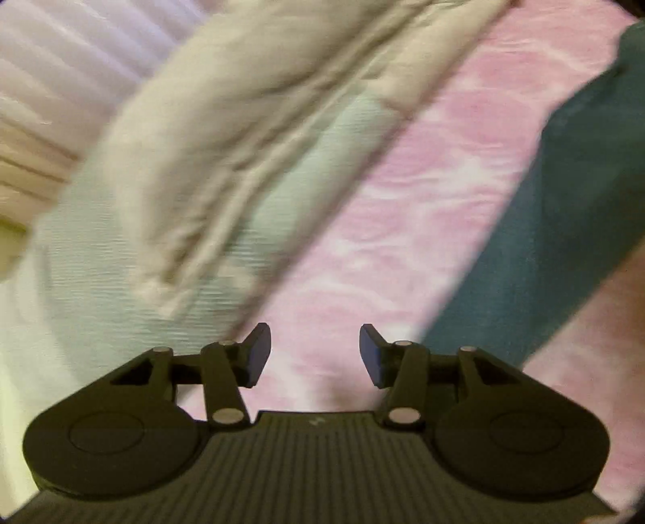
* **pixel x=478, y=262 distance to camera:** 26.7 centimeters
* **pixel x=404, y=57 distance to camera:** 29.3 centimeters
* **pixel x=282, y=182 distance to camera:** 30.4 centimeters
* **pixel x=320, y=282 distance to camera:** 34.2 centimeters
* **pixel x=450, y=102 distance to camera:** 31.8 centimeters
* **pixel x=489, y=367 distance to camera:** 8.0 centimeters
